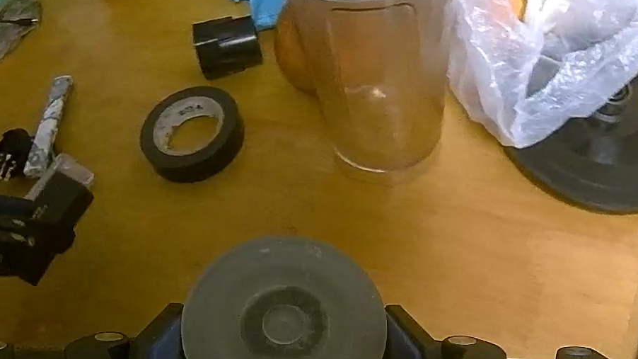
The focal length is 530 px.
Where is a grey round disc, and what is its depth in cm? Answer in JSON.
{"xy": [283, 324], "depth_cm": 12.4}
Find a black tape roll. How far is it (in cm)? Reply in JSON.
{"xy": [196, 165], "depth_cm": 34.5}
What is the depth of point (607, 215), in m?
0.28
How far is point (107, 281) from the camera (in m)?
0.33
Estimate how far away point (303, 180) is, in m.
0.34
